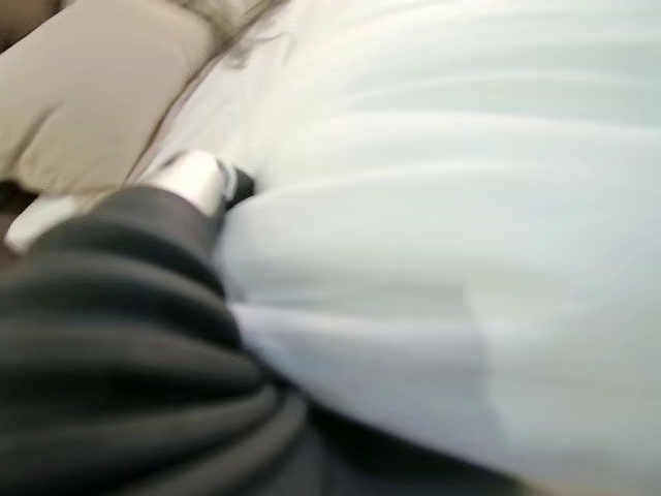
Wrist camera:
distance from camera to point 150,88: 28.7 in.
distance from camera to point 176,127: 27.6 in.
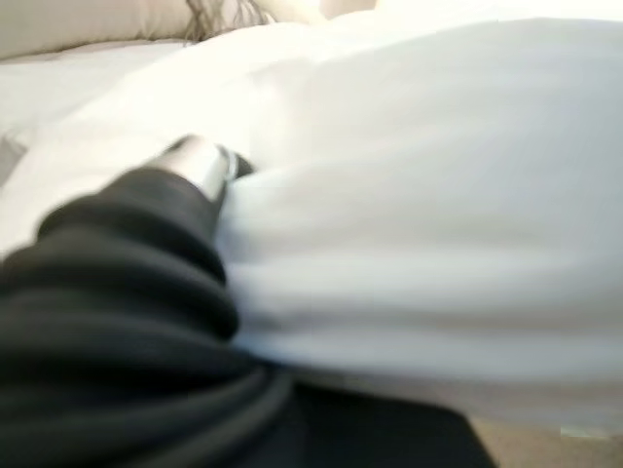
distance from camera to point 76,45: 25.7 in.
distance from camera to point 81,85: 19.3 in.
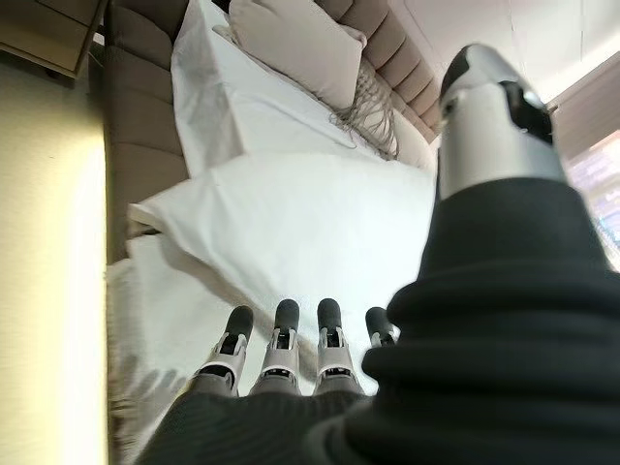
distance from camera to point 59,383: 22.3 in.
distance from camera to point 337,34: 51.1 in.
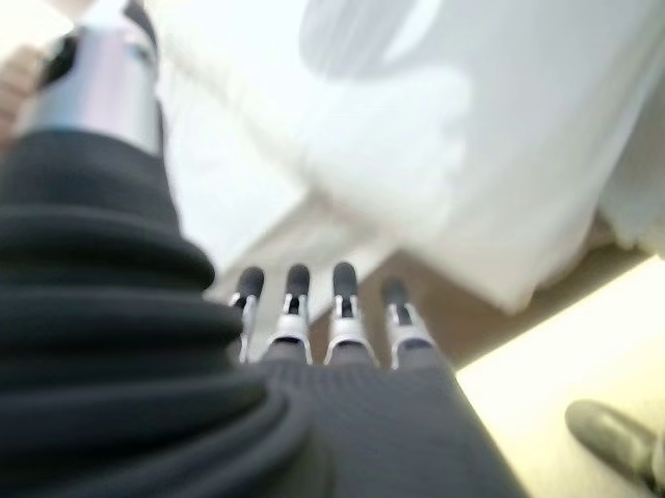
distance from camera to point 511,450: 19.7 in.
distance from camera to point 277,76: 15.6 in.
